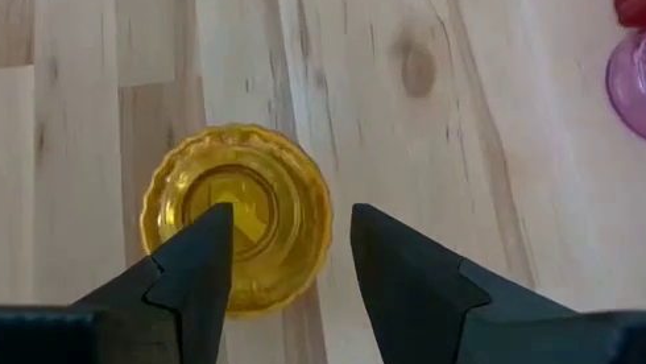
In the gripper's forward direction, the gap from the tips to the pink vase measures ten centimetres.
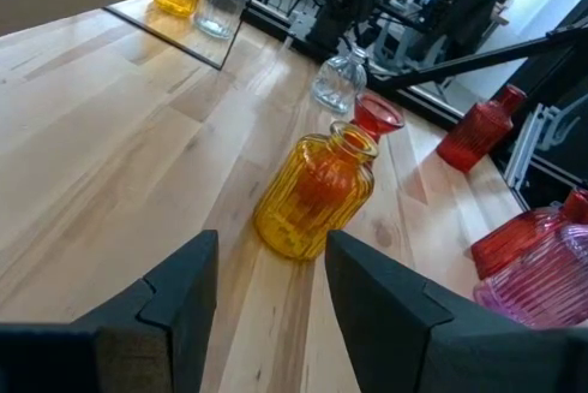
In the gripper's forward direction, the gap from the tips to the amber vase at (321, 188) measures fourteen centimetres.
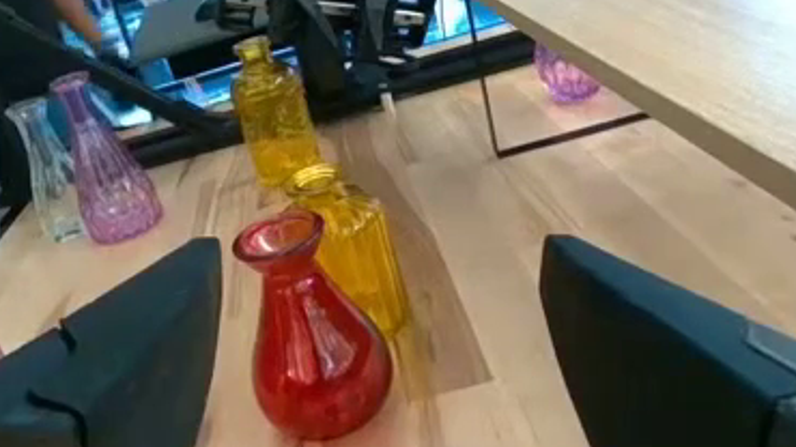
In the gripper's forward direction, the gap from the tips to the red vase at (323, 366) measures sixteen centimetres.
